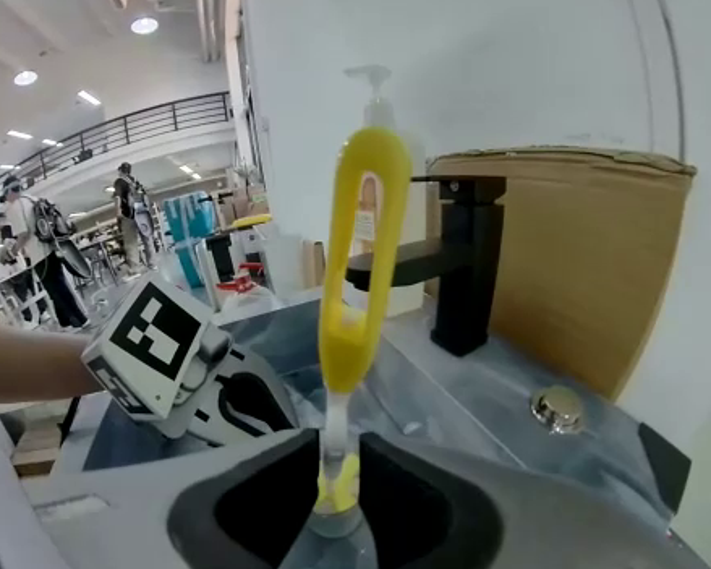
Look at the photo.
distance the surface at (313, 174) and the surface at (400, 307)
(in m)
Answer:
Approximately 0.806 meters.
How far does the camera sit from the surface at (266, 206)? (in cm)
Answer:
Estimated at 242.6 centimeters.
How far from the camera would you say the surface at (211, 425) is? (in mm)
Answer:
I'd estimate 157 millimeters.
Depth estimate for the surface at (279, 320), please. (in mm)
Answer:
Roughly 387 millimeters.
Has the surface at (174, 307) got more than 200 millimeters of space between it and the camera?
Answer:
No.
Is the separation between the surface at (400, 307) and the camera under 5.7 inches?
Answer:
No.
